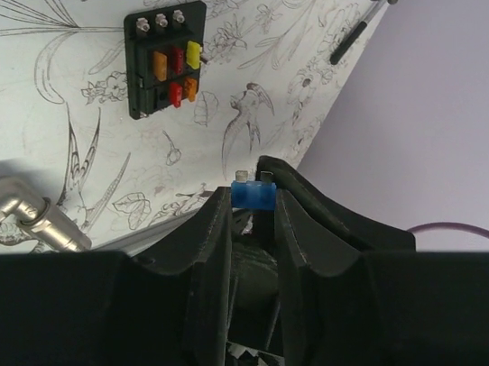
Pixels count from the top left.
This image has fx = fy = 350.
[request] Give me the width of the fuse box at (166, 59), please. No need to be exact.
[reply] About 52mm
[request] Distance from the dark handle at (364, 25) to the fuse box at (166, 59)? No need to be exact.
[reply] About 396mm
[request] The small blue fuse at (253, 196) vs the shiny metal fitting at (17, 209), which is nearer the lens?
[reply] The small blue fuse
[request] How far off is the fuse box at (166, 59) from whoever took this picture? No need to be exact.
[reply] About 239mm
